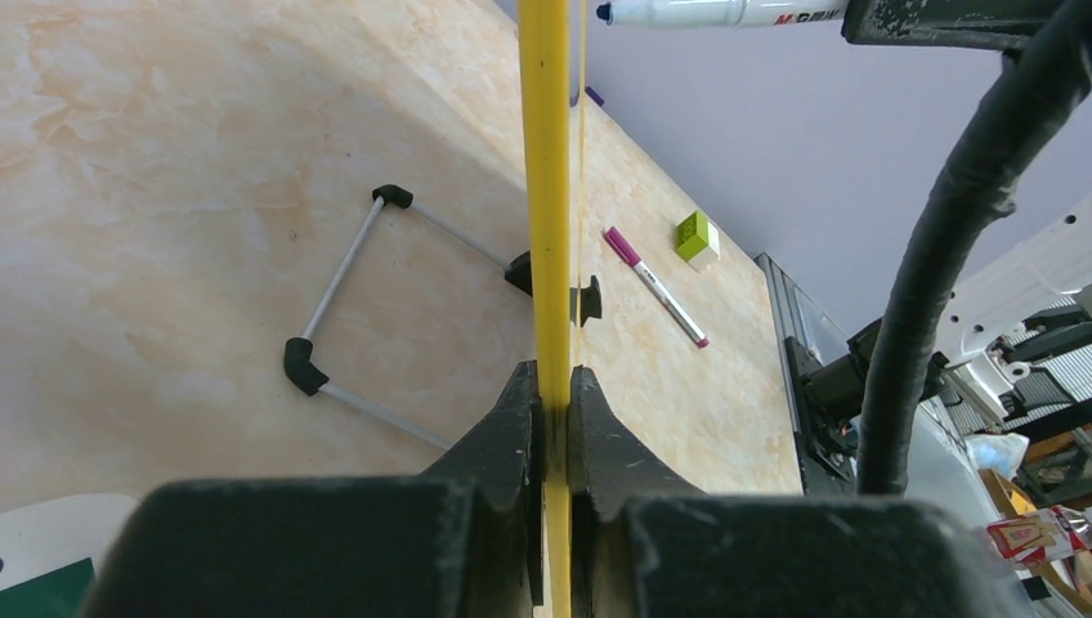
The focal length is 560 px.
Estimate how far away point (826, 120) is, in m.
0.763
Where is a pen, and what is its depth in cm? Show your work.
Location: (616, 238)
Opposite edges: (607, 231), (705, 345)
Size in the image = sqrt((705 - 607)^2 + (345 - 231)^2) = 150 px
True size ≈ 14.2 cm
Distance = focal length * true size / size in the image = 560 * 14.2 / 150 = 53.0 cm
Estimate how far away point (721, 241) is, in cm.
77.3
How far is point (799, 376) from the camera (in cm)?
63.8
